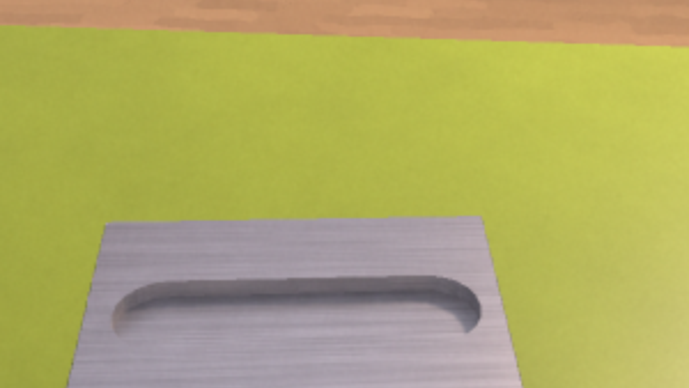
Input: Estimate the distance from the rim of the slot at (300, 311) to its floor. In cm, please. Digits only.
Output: 0.5
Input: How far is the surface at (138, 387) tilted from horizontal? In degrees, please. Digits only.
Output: 0
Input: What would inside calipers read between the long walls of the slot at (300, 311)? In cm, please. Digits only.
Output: 2.8
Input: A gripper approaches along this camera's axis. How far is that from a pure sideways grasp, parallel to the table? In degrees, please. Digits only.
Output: 34
